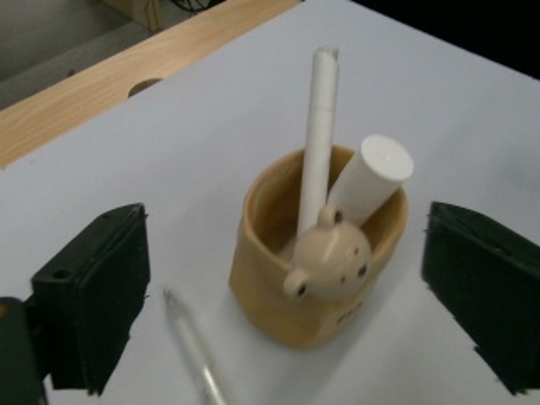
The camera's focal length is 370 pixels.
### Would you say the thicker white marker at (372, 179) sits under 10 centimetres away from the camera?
No.

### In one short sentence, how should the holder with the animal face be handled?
Grip it gently by its sides and keep it upright so that its contents do not spill.

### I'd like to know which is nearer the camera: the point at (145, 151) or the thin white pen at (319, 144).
The thin white pen at (319, 144).

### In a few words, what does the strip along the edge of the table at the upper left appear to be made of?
Light-coloured wood or wood laminate

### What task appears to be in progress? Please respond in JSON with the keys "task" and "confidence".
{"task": "placing pens into or removing them from a holder", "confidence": "moderate"}

